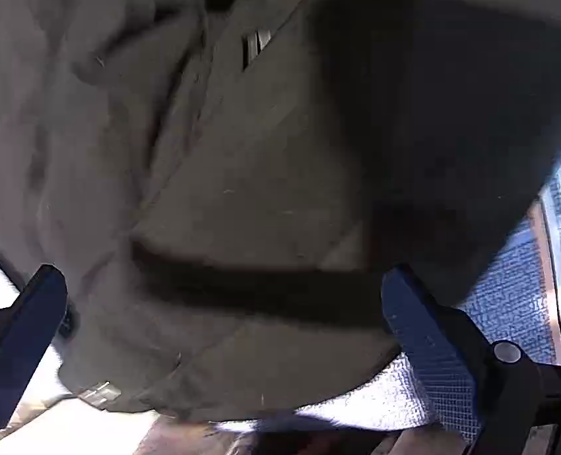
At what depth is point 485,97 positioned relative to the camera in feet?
0.385

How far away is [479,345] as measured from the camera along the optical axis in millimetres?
74

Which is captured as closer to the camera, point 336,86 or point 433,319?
point 433,319

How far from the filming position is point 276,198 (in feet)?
0.517

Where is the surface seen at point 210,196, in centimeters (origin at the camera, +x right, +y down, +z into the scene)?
(-2.9, -1.3, 16.6)

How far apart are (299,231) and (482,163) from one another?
0.075 metres

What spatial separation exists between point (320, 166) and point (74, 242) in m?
0.158

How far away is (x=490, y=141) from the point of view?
123 millimetres

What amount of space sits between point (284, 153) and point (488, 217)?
80 millimetres

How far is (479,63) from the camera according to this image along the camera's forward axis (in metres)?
0.113

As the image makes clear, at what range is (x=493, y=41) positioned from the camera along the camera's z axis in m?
0.108

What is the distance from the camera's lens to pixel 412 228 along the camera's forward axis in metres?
0.145

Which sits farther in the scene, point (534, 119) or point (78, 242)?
point (78, 242)

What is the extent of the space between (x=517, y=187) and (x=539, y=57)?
0.045 metres

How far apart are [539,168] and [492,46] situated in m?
0.045

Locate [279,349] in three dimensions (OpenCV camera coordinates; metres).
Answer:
(0.001, 0.058, 0.187)

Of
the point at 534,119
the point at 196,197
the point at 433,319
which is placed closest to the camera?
the point at 433,319

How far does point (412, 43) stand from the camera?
4.63 inches

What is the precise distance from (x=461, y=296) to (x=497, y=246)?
0.078 feet

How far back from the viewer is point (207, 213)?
17.1 cm

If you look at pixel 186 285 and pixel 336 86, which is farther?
pixel 186 285

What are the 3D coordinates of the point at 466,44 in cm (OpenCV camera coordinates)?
(6.3, -5.5, 11.1)

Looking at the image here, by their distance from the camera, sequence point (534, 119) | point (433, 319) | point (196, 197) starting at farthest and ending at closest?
point (196, 197) → point (534, 119) → point (433, 319)
